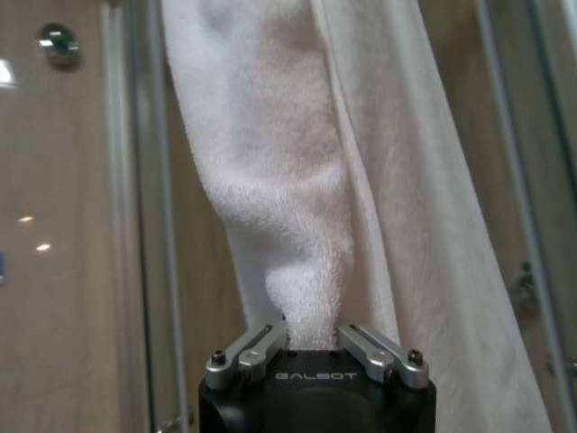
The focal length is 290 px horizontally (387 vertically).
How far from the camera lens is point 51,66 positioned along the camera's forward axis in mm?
810

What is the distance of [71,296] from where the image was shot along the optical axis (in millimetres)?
763

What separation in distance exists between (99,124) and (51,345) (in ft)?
1.527

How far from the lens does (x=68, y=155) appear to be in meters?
0.797

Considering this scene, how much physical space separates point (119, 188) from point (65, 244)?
0.174 meters

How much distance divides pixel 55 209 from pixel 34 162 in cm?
10.4

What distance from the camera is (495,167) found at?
2.499 ft

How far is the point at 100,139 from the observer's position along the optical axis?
0.843 metres

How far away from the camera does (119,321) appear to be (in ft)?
2.648

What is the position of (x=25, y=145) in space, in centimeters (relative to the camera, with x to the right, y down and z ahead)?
(-69.7, -14.2, 75.2)

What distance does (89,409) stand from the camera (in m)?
0.740

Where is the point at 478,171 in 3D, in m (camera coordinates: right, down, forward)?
(0.503, -0.096, 0.793)

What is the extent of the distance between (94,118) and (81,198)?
18.2cm

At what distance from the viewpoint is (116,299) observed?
814mm

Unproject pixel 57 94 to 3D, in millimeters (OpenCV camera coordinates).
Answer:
(-659, -260, 807)

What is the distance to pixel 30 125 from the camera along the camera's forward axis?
30.10 inches

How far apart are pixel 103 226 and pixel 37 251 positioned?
0.150 metres

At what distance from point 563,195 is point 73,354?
1032 mm
